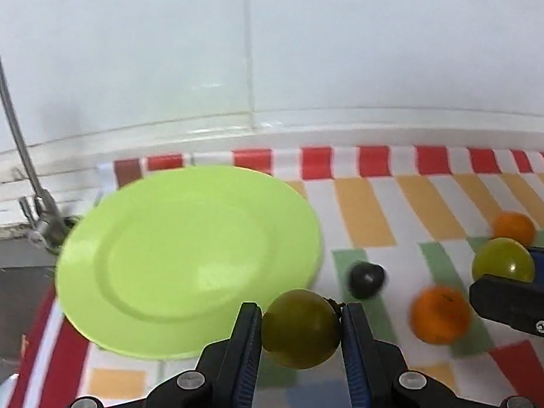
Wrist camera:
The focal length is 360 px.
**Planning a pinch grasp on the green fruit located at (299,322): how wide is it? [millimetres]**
about 27 millimetres

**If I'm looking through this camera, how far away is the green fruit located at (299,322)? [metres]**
about 0.115 metres

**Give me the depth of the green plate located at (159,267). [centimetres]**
about 27.2 centimetres

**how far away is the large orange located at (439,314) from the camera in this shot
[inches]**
about 8.2 inches

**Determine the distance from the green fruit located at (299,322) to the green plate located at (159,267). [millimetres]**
about 194 millimetres

